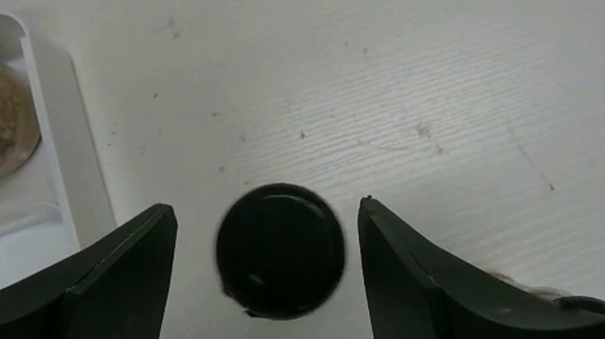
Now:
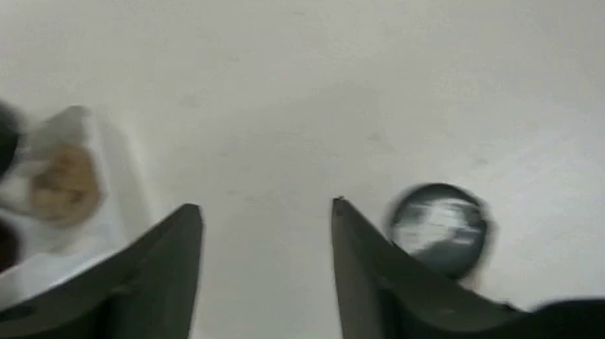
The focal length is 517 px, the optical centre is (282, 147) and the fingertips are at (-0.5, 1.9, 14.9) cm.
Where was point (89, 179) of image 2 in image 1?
[18, 117]
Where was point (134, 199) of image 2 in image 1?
[80, 145]
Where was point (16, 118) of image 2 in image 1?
out of view
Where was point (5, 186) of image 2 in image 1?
out of view
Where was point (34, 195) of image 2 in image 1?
out of view
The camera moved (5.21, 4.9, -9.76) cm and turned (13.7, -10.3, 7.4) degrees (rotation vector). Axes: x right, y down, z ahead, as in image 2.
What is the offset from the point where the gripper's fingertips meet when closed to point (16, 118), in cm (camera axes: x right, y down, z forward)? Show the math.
In image 1: out of view, so can't triangulate
Estimated depth ≈ 31.4 cm
Right of the camera = (x - centre x) * depth / focal length = (16 - 282) * 31.4 / 517 = -16.2 cm
Down from the camera = (y - centre y) * depth / focal length = (118 - 147) * 31.4 / 517 = -1.8 cm
From the fingertips = (right, down, depth) - fingertips = (-16.2, -1.8, 31.4) - (-0.5, 1.9, 14.9) = (-15.7, -3.7, 16.5) cm
Between the fingers? no
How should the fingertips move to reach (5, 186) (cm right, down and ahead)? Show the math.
In image 1: out of view, so can't triangulate
Estimated depth ≈ 31.0 cm
Right of the camera ≈ -16.8 cm
Down from the camera ≈ 2.4 cm
From the fingertips = (right, down, depth) - fingertips = (-16.8, 2.4, 31.0) - (-0.5, 1.9, 14.9) = (-16.3, 0.5, 16.1) cm
Between the fingers? no
